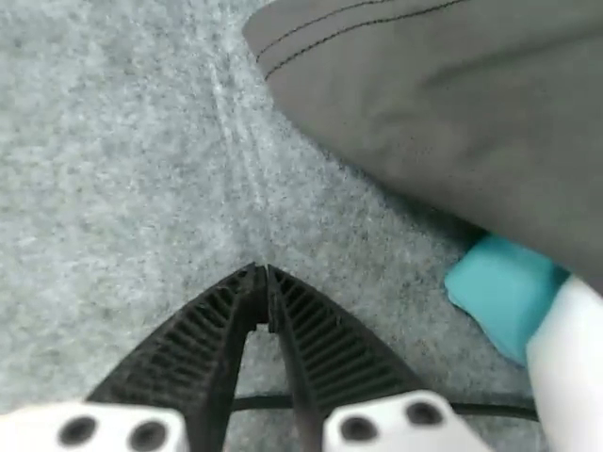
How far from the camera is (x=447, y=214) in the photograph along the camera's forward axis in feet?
0.525

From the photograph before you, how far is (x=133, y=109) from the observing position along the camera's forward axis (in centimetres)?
14.3

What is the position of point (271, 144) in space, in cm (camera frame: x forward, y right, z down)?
(15.1, -0.8, -2.6)

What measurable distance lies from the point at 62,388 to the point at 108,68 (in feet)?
0.342

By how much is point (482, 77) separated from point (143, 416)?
147 mm

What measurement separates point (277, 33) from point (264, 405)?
0.127 m

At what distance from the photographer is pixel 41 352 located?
136 mm

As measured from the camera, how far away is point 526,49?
0.153 metres

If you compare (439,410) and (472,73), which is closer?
(439,410)

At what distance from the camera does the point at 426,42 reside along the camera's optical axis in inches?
5.90

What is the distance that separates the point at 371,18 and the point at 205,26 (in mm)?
57

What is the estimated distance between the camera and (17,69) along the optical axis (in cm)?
13.9

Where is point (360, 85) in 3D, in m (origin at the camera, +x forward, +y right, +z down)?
(0.148, 0.022, -0.046)

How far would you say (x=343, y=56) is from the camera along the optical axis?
0.488 ft

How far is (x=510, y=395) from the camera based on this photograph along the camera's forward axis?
0.521 feet

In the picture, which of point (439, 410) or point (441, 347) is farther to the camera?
point (441, 347)

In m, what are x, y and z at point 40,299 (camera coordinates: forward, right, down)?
(0.138, -0.082, 0.026)

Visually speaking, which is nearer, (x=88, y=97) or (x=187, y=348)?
(x=187, y=348)

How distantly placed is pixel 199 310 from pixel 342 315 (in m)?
0.036

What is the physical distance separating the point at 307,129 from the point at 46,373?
0.117 metres

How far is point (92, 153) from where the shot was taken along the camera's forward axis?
0.463 ft
